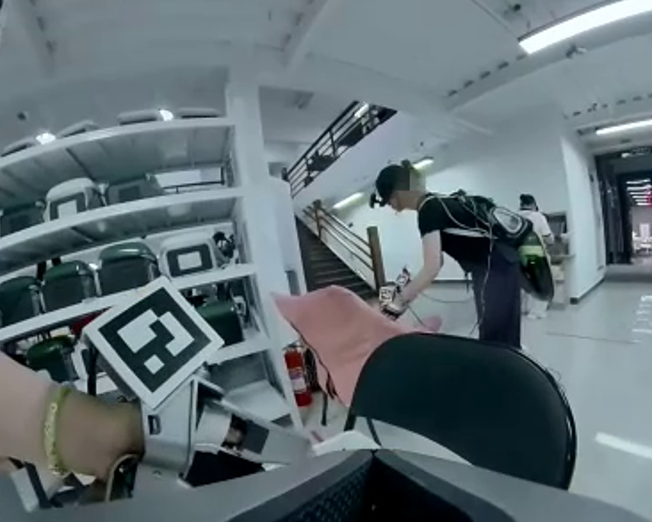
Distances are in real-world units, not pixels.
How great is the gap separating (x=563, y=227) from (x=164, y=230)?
4314mm

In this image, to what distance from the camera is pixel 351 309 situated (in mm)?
991

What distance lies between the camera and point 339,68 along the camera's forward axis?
2436 mm

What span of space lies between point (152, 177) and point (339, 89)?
188.1 centimetres

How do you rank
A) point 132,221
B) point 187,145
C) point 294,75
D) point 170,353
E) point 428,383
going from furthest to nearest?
point 294,75
point 187,145
point 132,221
point 428,383
point 170,353

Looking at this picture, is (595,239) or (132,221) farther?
(595,239)

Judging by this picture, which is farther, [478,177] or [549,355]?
[478,177]

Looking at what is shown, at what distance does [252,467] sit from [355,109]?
573.3cm

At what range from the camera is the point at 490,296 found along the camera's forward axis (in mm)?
1121

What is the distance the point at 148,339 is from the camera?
151 millimetres

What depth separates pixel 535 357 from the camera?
1.650 m

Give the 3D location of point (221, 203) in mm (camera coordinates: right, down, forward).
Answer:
(-596, -334, 1560)

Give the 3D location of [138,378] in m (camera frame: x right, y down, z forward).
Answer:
(-0.112, 0.062, 0.135)

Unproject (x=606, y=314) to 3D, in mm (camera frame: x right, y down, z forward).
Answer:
(3159, 455, 2035)

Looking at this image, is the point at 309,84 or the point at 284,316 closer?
the point at 284,316

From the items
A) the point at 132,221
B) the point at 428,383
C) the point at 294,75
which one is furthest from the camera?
the point at 294,75

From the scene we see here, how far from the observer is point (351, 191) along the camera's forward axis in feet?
19.846

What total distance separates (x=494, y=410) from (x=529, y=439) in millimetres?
65

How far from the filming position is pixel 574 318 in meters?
2.232

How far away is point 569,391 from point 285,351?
1.917m

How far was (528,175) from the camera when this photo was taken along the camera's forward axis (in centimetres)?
319.0

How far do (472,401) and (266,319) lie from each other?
5.345 feet

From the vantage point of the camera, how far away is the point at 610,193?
11.452 feet
